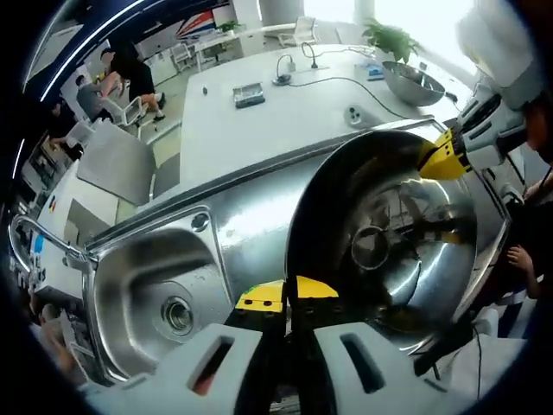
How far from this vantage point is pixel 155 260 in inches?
14.35

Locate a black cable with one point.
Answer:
(333,78)

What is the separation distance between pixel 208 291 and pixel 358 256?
36.7 cm

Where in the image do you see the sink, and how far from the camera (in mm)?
(155, 294), 360 mm

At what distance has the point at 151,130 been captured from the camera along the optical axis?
6.911 ft

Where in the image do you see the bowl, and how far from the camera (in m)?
(389, 251), 0.144 m

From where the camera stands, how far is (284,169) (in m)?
0.346

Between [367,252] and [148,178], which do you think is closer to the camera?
[367,252]

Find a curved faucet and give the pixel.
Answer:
(57, 241)

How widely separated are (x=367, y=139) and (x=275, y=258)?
0.679ft

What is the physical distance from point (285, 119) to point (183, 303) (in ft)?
1.897

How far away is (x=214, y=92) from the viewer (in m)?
0.699

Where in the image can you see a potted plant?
(390, 39)

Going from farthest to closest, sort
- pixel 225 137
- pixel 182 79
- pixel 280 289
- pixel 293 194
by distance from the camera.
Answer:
pixel 182 79 → pixel 225 137 → pixel 293 194 → pixel 280 289

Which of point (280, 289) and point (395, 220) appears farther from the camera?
point (395, 220)

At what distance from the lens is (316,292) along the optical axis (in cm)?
8.6

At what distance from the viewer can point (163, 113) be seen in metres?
2.383

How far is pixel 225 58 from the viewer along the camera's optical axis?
3.180 metres

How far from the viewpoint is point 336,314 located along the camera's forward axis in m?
0.066

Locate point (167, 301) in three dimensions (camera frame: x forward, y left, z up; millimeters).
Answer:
(355, 305, -274)

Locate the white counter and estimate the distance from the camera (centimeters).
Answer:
[259, 130], 48.6 centimeters

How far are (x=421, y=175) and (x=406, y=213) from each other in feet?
0.125

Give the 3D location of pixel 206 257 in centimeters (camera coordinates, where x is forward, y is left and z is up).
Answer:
(38.3, 17.4, -13.7)
